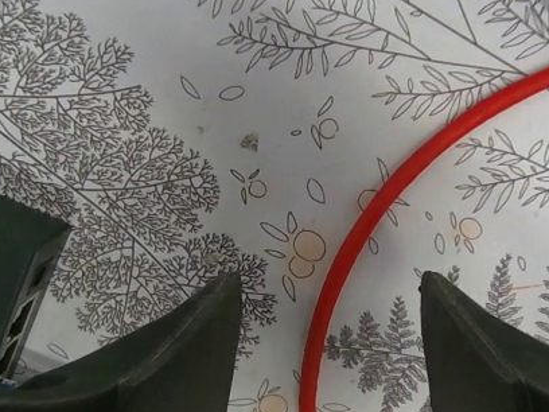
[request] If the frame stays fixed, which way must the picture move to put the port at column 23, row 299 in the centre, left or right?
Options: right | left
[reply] right
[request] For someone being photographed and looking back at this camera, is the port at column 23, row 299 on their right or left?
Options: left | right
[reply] right
